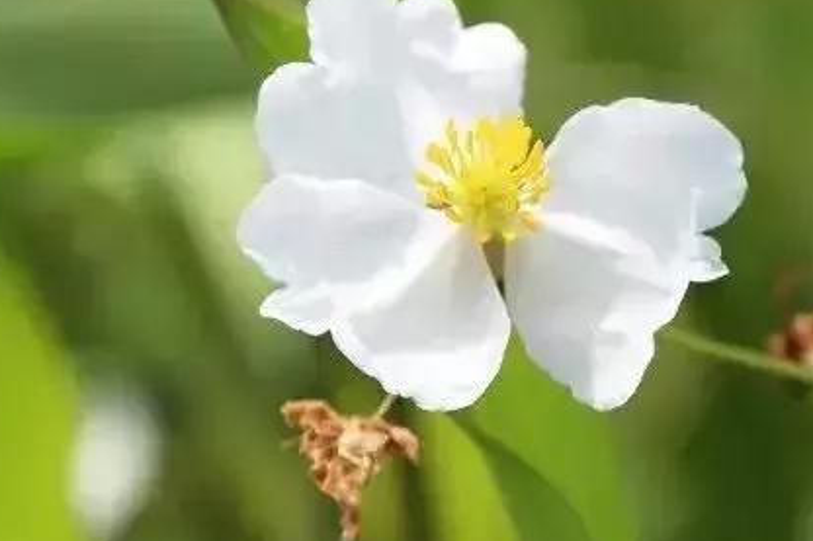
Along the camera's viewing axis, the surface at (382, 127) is 212 millimetres out.
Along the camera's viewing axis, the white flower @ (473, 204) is 214 millimetres out.
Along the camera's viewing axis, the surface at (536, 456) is 229 millimetres out.
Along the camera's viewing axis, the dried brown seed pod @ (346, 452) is 211 millimetres out.
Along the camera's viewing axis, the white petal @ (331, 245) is 208 millimetres out.
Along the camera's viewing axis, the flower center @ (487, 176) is 214 millimetres out.
